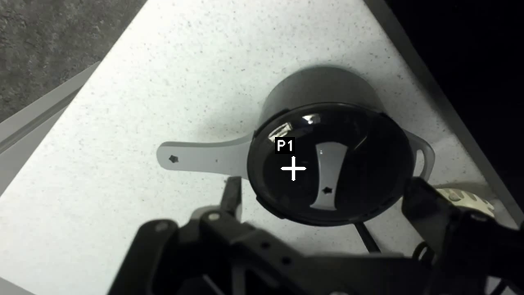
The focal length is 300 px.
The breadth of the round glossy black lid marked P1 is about 11.1 cm.
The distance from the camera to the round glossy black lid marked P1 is 20.1 cm.
